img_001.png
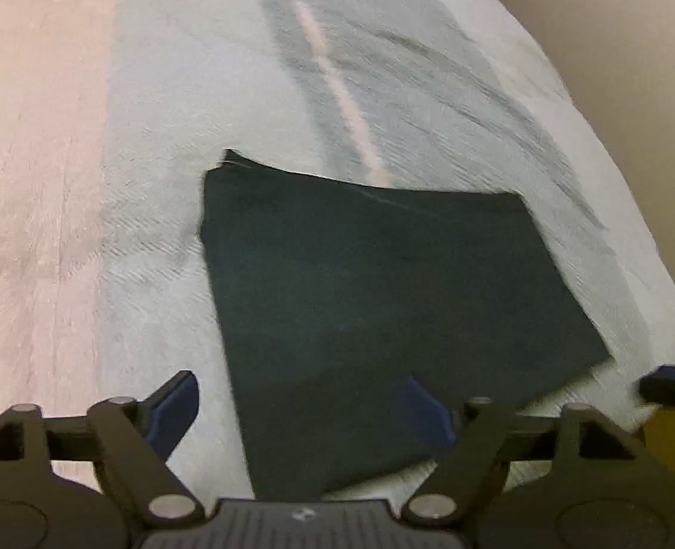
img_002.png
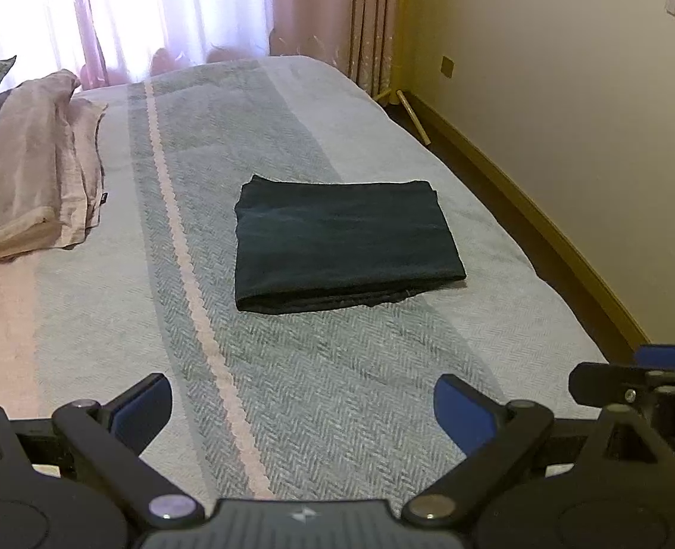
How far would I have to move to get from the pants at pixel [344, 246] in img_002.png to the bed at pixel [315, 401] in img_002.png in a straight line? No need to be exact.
Approximately 238 mm.
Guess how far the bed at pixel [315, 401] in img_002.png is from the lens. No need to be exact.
Approximately 529 mm.
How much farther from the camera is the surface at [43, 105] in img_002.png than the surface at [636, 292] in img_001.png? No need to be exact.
239 mm.
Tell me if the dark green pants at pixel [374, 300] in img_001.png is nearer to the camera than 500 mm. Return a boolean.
True
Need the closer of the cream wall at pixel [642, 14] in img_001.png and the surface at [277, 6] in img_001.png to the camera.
The surface at [277, 6] in img_001.png.
